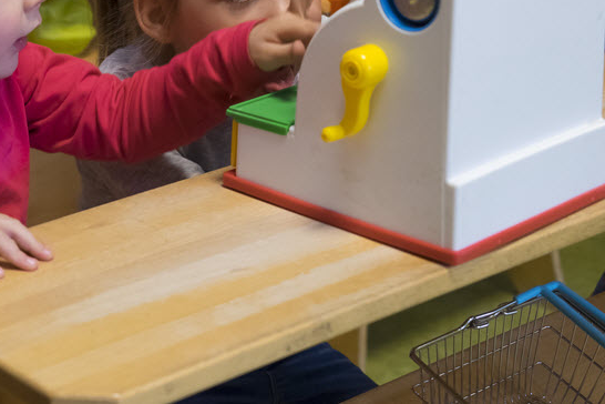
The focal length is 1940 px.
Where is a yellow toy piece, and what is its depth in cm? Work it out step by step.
Pixel: (358, 89)
Opposite edges: (340, 139), (372, 44)
Span in the image = sqrt((372 - 340)^2 + (139 - 44)^2) = 100 px
True span ≈ 7.2 cm
Distance = focal length * true span / span in the image = 1940 * 7.2 / 100 = 139.7 cm
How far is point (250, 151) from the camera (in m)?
1.52
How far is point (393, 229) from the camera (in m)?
1.43
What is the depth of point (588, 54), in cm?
147.7
